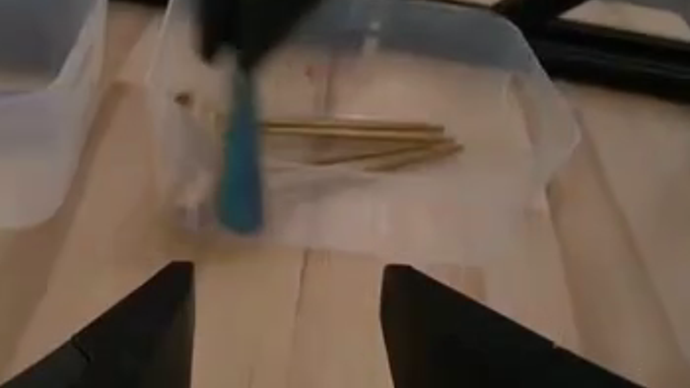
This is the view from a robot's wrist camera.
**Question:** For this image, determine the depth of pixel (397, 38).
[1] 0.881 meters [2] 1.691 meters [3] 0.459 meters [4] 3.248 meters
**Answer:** [3] 0.459 meters

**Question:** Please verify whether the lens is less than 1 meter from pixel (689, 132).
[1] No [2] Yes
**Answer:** [2] Yes

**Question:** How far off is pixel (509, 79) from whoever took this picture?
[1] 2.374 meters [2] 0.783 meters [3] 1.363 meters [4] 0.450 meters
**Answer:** [4] 0.450 meters

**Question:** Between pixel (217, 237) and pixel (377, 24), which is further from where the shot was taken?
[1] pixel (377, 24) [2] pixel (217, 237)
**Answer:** [1] pixel (377, 24)

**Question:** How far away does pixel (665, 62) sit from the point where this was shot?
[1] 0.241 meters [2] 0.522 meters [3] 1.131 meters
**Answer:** [2] 0.522 meters

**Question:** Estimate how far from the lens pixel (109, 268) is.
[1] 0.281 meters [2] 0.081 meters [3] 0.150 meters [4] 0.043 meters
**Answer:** [1] 0.281 meters

